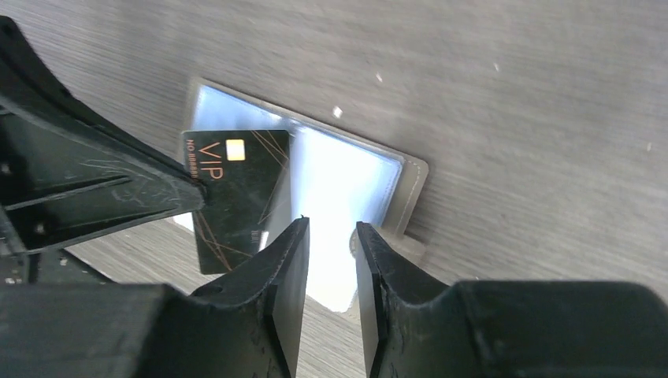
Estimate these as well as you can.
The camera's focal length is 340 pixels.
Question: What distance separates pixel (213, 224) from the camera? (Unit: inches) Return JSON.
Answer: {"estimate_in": 7.3}

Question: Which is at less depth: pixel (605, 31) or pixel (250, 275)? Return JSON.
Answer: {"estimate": "pixel (250, 275)"}

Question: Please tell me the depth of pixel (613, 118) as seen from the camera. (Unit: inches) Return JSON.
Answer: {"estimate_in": 5.7}

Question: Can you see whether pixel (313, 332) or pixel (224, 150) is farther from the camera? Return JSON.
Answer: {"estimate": "pixel (313, 332)"}

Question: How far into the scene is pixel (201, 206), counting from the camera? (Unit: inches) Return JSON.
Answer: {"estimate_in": 7.0}

